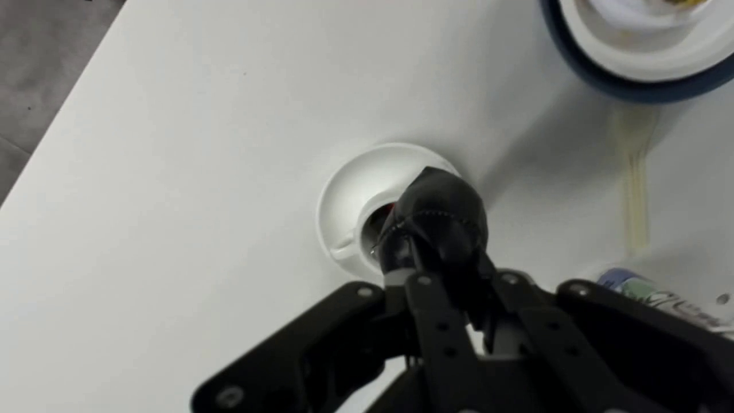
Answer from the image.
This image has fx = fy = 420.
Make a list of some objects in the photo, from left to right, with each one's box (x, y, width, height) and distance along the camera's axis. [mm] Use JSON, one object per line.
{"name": "white saucer", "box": [316, 143, 143, 141], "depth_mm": 312}
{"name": "white cup", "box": [330, 190, 70, 84], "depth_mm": 299}
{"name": "blue plate", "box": [540, 0, 194, 104], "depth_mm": 261}
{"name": "white saucer", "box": [558, 0, 176, 83], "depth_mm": 264}

